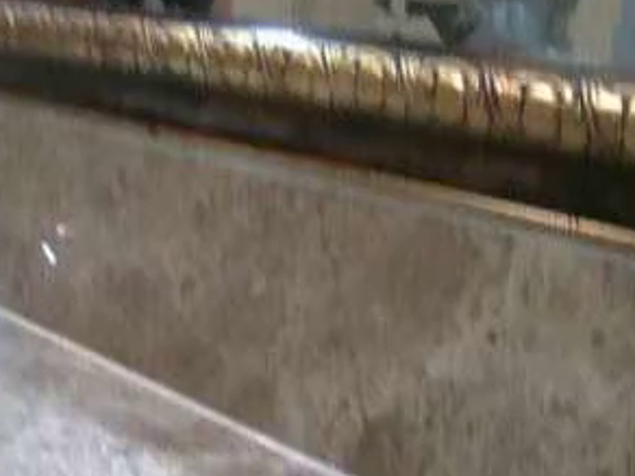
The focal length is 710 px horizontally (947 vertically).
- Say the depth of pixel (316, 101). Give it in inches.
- Around 14.2 in
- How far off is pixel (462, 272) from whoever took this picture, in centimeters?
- Around 34.7 cm
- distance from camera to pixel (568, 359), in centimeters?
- Around 32.7 cm
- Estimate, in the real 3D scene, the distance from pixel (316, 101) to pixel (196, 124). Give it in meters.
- Around 0.086 m
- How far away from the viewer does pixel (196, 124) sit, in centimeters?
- Around 41.1 cm
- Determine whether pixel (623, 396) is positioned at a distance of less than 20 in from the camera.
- Yes
